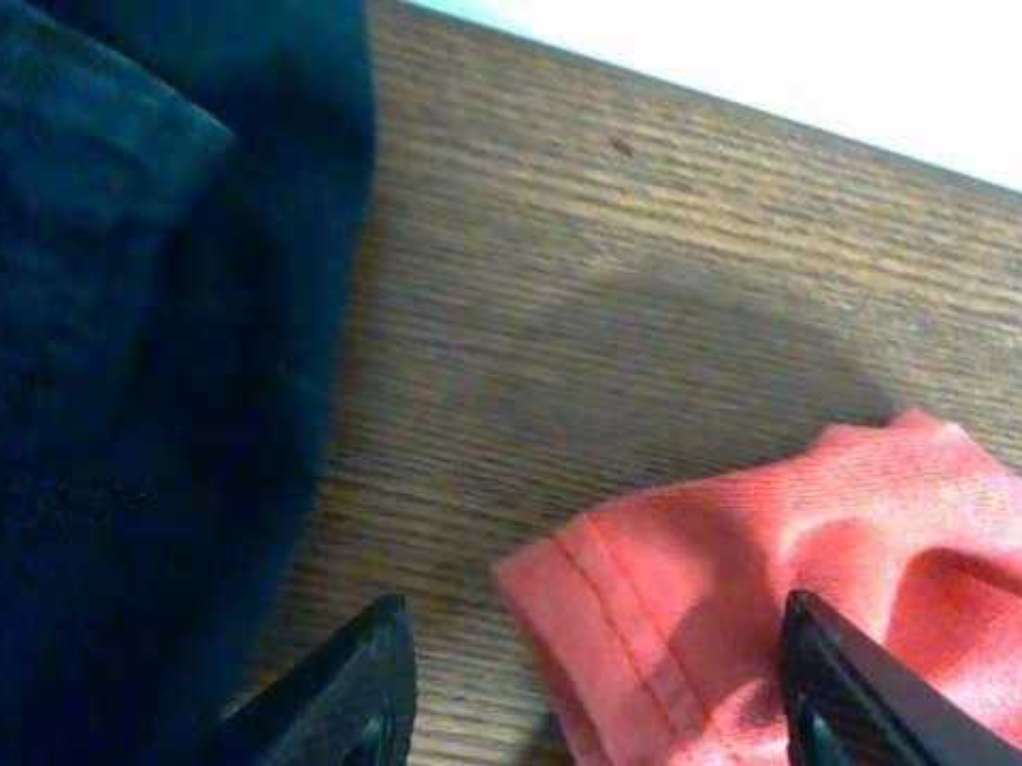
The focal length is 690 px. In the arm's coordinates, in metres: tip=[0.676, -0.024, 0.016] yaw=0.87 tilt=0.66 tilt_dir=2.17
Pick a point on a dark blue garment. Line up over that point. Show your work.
Dark blue garment: at (147, 126)
Where the gripper would land: (592, 627)
Offset right in the image ≈ -0.051 m
Offset up in the image ≈ 0.053 m
Image right, in the arm's axes = (cos(yaw), sin(yaw)) = (cos(0.87), sin(0.87)) = (0.645, 0.764)
Image up, in the arm's axes = (-sin(yaw), cos(yaw)) = (-0.764, 0.645)
Move = offset right · image right + offset up · image up = -0.051 · (0.645, 0.764) + 0.053 · (-0.764, 0.645) = (-0.073, -0.005) m
New position = tip + move = (0.676, -0.024) + (-0.073, -0.005) = (0.603, -0.029) m
Length of the move = √((-0.073)² + (-0.005)²) = 0.073 m
Lined up before moving (within 0.02 m)? 0.073 ≥ 0.02, so no
